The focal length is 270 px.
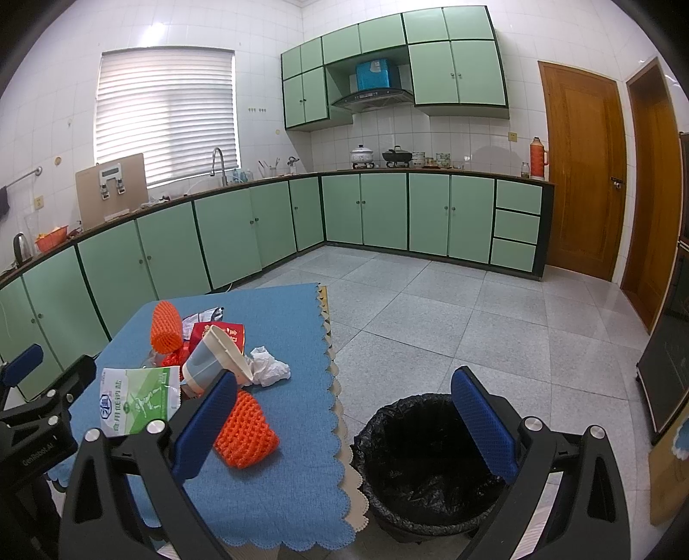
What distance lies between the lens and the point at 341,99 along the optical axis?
2.04 m

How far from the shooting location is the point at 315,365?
1.250ft

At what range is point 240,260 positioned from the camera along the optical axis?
191.3 centimetres

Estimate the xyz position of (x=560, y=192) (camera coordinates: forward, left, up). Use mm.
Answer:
(1648, -1920, 900)

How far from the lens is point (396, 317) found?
1.43 meters

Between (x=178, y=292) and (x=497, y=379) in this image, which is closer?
(x=497, y=379)

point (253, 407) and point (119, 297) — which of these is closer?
point (253, 407)

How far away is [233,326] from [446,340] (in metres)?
1.07

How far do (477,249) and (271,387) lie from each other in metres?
1.97

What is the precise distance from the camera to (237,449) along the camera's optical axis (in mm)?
220

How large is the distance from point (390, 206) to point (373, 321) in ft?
3.92

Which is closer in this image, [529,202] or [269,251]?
[529,202]

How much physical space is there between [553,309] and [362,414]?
139.7cm

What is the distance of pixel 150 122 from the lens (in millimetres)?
1355

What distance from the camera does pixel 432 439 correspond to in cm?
56.7

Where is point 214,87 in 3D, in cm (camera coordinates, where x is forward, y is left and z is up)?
(168.7, 122.6, 193.2)

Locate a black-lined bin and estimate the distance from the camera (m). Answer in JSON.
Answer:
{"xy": [423, 465], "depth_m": 0.547}

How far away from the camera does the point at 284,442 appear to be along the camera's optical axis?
26.6 centimetres
